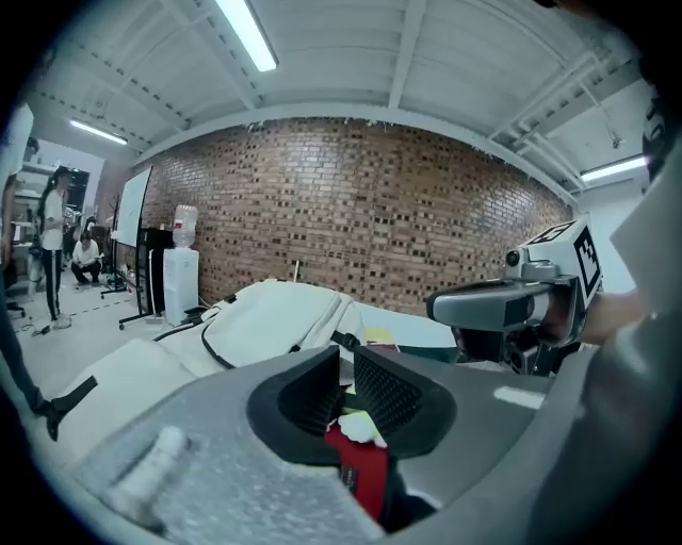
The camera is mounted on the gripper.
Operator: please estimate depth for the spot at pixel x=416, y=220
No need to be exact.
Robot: About 1.35 m.
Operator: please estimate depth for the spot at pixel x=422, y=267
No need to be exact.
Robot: About 1.38 m.
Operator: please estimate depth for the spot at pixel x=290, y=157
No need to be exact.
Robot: About 1.37 m.
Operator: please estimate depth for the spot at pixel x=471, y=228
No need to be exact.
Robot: About 1.32 m.
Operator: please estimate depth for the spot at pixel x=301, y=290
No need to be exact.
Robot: About 0.41 m.
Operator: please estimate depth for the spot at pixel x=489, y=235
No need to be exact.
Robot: About 1.31 m.
